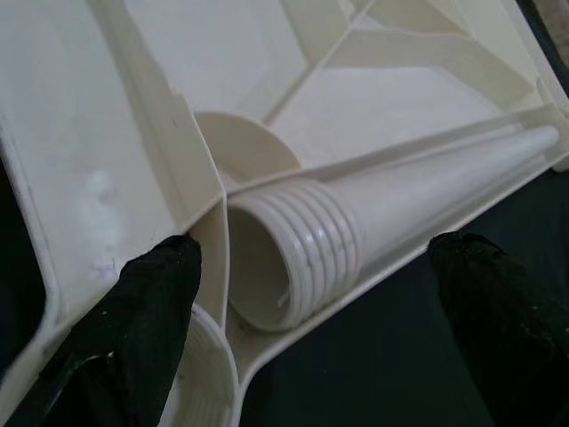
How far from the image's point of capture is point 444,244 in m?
0.09

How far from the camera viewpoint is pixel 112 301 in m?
0.07

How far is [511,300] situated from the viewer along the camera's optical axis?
66 millimetres

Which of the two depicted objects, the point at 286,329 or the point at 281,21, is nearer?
the point at 286,329

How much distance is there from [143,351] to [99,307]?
0.01m

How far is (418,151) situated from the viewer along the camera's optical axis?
177 mm

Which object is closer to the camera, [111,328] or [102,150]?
[111,328]

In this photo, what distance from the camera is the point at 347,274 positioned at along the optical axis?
0.11 metres

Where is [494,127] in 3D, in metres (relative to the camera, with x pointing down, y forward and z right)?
(-0.051, 0.221, 0.130)

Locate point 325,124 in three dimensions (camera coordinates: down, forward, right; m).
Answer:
(-0.039, 0.162, 0.018)

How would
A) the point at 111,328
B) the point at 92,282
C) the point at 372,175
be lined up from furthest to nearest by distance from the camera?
the point at 372,175 → the point at 92,282 → the point at 111,328

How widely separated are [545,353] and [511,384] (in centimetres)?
1.1

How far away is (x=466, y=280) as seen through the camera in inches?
3.13

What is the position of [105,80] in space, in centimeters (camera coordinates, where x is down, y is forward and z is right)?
(-4.3, 11.8, -6.0)

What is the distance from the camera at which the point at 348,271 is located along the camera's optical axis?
11.3cm

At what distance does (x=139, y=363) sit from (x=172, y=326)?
16mm

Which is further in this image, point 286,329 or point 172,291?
point 286,329

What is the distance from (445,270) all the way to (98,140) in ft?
0.35

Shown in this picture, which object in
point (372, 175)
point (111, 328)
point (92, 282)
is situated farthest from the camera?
point (372, 175)

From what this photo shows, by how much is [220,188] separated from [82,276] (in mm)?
44

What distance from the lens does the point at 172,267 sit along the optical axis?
78mm

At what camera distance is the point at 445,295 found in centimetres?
8.9

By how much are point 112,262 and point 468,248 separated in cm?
9.3
